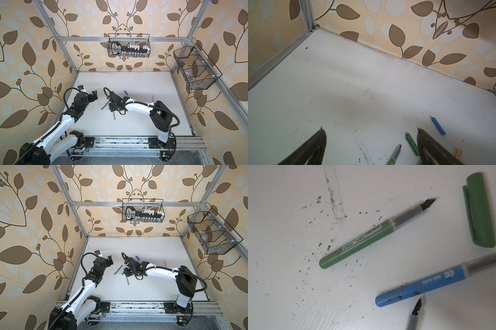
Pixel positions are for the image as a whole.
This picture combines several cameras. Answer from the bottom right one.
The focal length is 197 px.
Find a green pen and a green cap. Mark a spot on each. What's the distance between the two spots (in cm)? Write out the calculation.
Green pen: pixel (369, 237), depth ≈ 18.0 cm
Green cap: pixel (480, 209), depth ≈ 15.9 cm
Difference across the image ≈ 9.3 cm
Depth difference = 18.0 − 15.9 = 2.1 cm
Total distance = √(difference across the image² + depth difference²) = √(9.3² + 2.1²) = 9.5 cm
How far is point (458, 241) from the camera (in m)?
0.17
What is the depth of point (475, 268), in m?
0.16
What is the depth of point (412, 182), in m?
0.18
